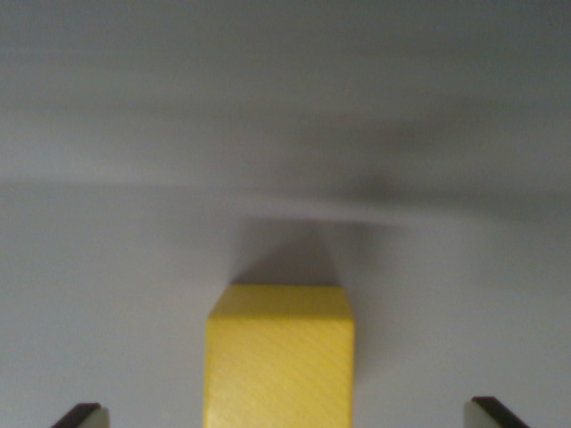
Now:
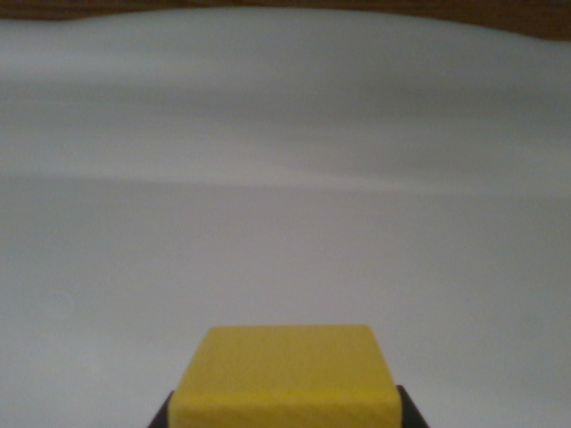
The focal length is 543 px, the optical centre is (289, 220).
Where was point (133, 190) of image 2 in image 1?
[45, 192]
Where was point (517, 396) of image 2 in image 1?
out of view
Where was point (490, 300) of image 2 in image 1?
[548, 335]
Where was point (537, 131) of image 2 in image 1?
out of view
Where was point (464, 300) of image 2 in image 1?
[512, 337]
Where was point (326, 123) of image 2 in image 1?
[314, 92]
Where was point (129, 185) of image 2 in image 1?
[40, 186]
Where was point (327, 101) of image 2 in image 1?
[315, 60]
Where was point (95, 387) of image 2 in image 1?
out of view
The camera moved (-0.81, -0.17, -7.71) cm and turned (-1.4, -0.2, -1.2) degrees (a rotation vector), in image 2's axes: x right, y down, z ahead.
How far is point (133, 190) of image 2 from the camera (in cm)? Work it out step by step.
Same point in image 1: (45, 192)
Lens distortion: small
Corrected for the turn = (45, 192) rotated by (1.4, 0.2, 1.2) degrees = (48, 174)
Parallax in x = 48 - 133 = -85 px
Pixels from centre = 48 - 289 = -241 px
Depth = (focal length * move right - pixels from centre * move ahead) / parallax = (543 * (-0.81) - (-241) * (-7.71)) / (-85) = (-439.83 - 1858.11) / (-85) = -2297.94 / (-85) = 27.0 cm
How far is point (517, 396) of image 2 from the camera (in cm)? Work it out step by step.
Same point in image 1: out of view, so can't triangulate
Depth by eye ~ 28.3 cm
